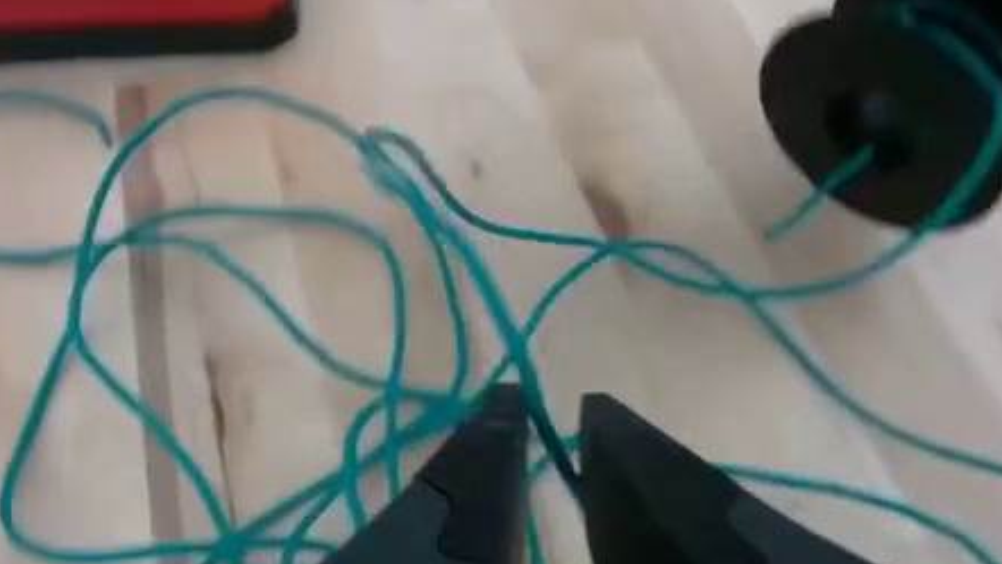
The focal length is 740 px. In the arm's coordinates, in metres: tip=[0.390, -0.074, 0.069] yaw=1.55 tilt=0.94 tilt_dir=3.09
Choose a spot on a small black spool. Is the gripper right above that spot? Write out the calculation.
Small black spool: pixel (862, 82)
Spot straight below the gripper: (519, 544)
Offset right in the image ~ 0.079 m
Offset up in the image ~ 0.094 m
Image right, in the arm's axes = (cos(yaw), sin(yaw)) = (cos(1.55), sin(1.55)) = (0.021, 1.000)
Image up, in the arm's axes = (-sin(yaw), cos(yaw)) = (-1.000, 0.021)
Move = offset right * image right + offset up * image up = 0.079 * (0.021, 1.000) + 0.094 * (-1.000, 0.021) = (-0.092, 0.081) m
Goal = tip + move = (0.390, -0.074) + (-0.092, 0.081) = (0.298, 0.007) m
Length of the move = sqrt((-0.092)**2 + 0.081**2) = 0.123 m
Lined up (within 0.02 m)? 0.123 >= 0.02, so no
